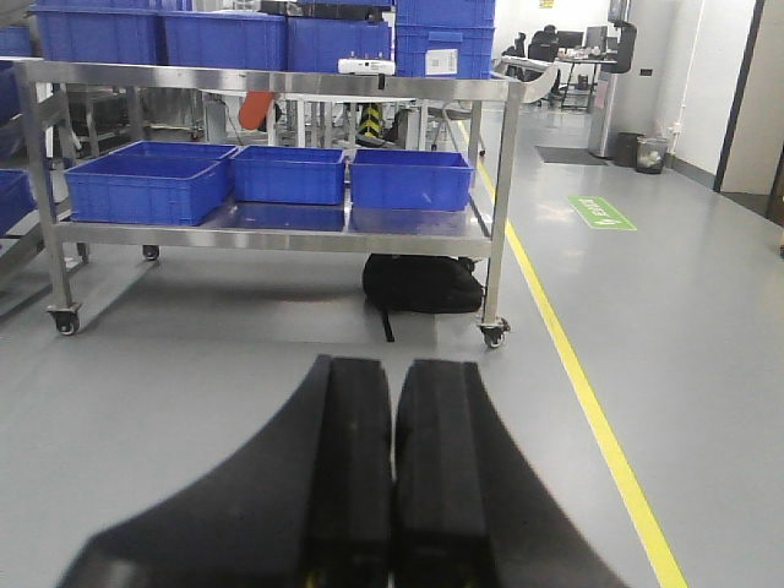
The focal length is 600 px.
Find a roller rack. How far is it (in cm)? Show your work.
Location: (478, 239)
Opposite edges: (35, 197), (507, 216)
Apparent span = sqrt((507 - 35)**2 + (216 - 197)**2) = 472 px
Real span ~ 143.5 cm
Depth = focal length * real span / apparent span = 600 * 143.5 / 472 = 182.4 cm
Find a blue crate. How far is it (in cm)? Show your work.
Location: (420, 180)
Opposite edges: (350, 177), (470, 182)
Apparent span = sqrt((470 - 350)**2 + (182 - 177)**2) = 120 px
Real span ~ 44.7 cm
Depth = focal length * real span / apparent span = 600 * 44.7 / 120 = 223.5 cm
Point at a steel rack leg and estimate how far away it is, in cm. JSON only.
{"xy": [494, 327], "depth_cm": 198.4}
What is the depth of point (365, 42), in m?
1.853
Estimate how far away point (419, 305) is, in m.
2.276
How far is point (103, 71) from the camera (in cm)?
171.5
